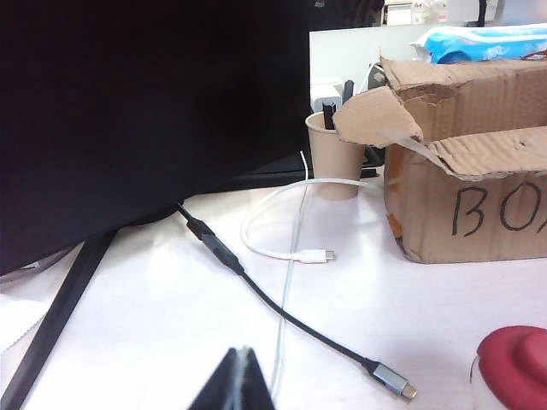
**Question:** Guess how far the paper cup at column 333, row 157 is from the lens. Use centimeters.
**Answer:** 44.9 cm

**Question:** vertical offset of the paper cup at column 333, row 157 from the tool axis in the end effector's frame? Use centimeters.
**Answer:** Down 8.9 cm

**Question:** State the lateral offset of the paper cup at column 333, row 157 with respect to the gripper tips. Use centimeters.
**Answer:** Right 6.7 cm

